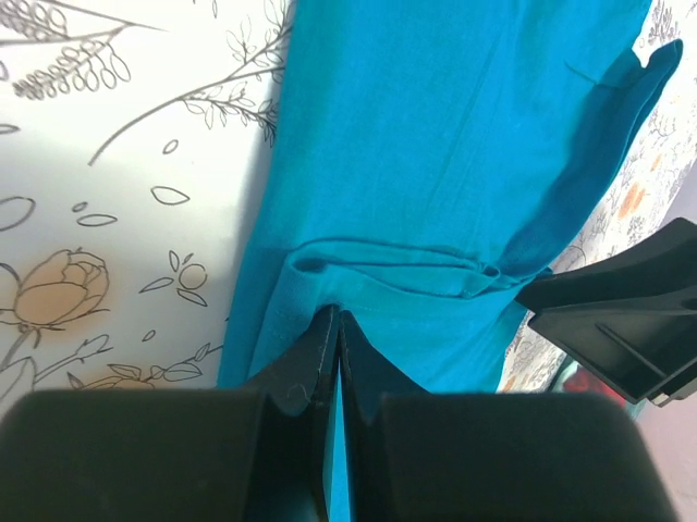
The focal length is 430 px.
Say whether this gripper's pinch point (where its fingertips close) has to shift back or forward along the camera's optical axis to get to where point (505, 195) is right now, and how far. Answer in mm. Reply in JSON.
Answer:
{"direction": "forward", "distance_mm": 46}

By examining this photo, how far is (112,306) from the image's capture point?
0.100 meters

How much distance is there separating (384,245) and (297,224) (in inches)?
1.62

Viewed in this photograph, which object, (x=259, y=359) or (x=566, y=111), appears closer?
(x=259, y=359)

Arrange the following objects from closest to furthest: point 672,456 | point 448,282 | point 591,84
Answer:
point 448,282 → point 591,84 → point 672,456

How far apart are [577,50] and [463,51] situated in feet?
0.281

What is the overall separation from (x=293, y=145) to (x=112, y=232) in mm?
48

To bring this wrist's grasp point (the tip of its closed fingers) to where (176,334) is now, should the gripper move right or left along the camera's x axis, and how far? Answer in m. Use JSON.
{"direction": "left", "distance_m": 0.043}

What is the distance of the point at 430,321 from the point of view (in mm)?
192

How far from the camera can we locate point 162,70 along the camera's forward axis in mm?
86

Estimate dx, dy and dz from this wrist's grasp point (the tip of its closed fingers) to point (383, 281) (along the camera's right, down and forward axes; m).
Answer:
(0.018, -0.012, 0.009)

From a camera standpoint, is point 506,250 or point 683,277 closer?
point 506,250

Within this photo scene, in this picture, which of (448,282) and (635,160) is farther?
(635,160)

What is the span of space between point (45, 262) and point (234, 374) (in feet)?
0.214

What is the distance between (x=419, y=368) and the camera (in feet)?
0.691

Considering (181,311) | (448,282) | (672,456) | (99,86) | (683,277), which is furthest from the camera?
(672,456)

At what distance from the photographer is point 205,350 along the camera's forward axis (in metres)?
0.125

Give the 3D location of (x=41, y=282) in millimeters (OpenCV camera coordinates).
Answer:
(-62, 4, 87)

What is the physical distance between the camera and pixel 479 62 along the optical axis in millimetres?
140

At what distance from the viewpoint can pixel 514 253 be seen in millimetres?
222

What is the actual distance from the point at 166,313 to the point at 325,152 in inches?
2.35

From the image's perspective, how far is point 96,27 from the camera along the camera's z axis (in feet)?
0.249

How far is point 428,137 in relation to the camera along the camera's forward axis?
0.141 metres

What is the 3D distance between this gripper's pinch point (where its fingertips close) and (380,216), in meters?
0.038

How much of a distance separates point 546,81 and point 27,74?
0.178 m

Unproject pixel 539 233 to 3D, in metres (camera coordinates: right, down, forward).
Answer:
(0.104, -0.017, 0.222)

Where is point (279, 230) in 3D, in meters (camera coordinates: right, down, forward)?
(-0.017, -0.010, 0.119)
